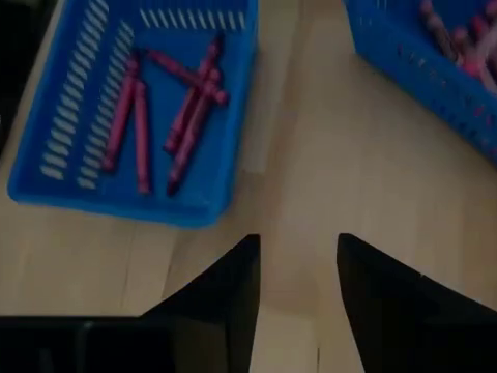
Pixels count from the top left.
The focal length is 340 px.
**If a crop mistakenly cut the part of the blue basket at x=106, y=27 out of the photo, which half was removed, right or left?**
left

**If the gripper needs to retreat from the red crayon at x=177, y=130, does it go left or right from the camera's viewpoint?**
right

